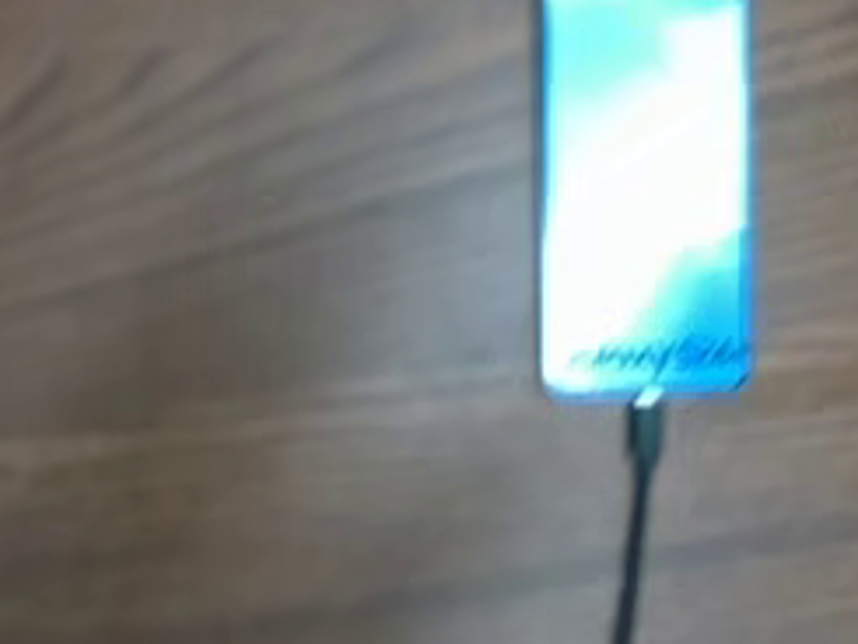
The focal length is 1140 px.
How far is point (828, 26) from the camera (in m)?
0.428
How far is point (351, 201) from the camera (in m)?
0.394
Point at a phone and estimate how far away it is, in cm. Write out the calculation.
Pixel: (649, 40)
Edges: (544, 173), (751, 173)
Size in pixels = 751 − 544 = 207 px
Real size ≈ 7.5 cm
Distance = focal length × real size / size in pixels = 1140 × 7.5 / 207 = 41.3 cm
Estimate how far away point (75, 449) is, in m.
0.377
